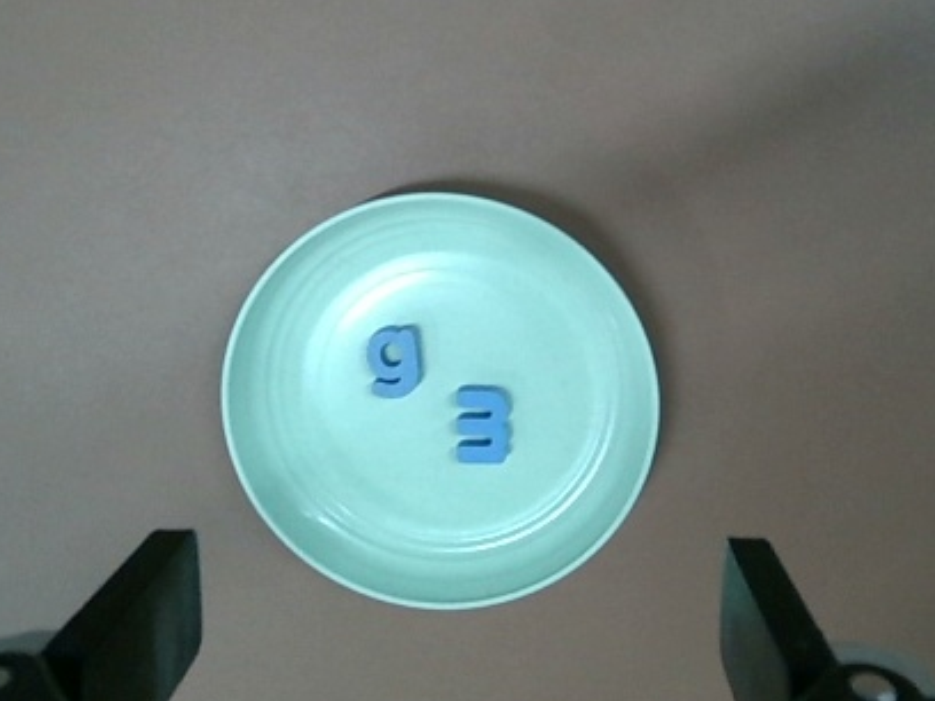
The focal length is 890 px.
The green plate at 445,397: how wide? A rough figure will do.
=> roughly 20 centimetres
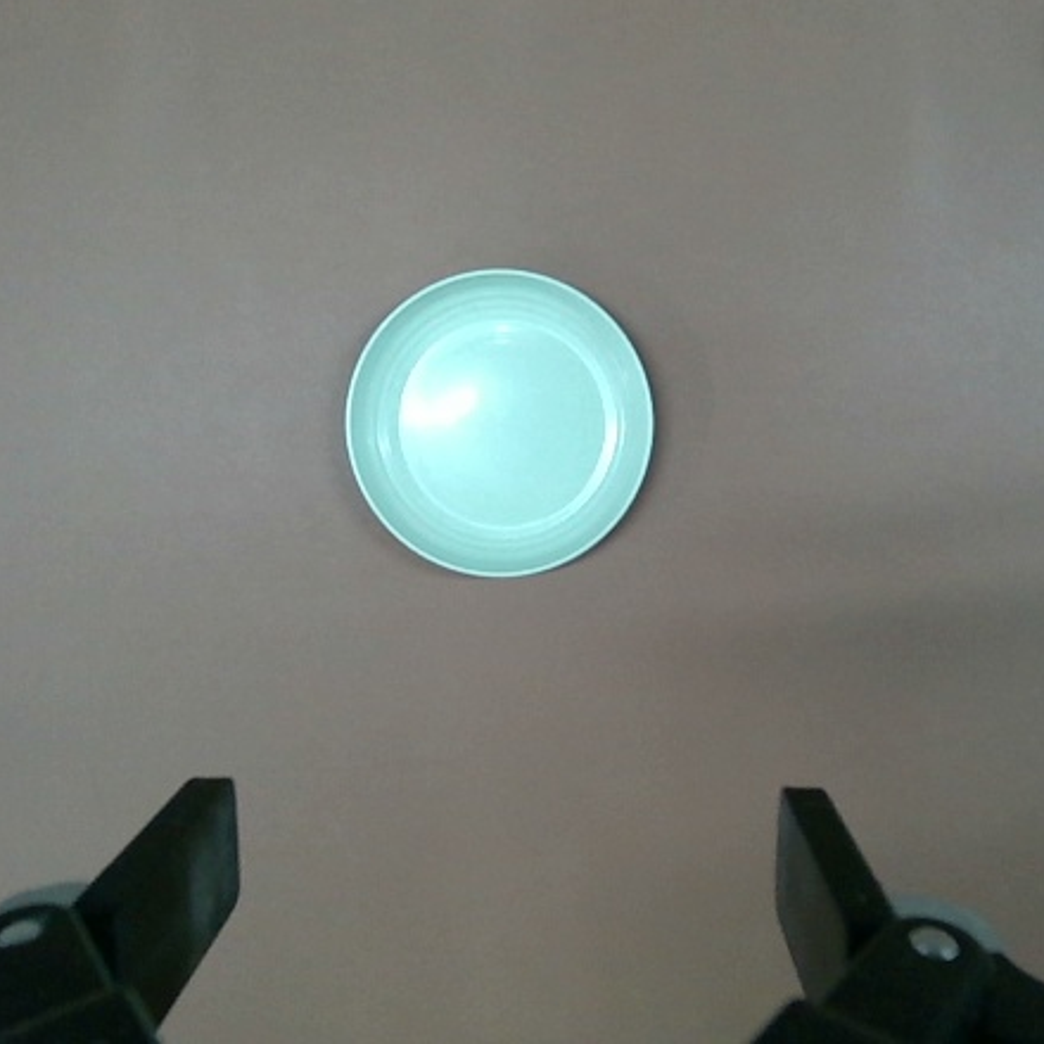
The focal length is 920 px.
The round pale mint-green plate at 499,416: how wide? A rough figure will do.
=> roughly 20 centimetres
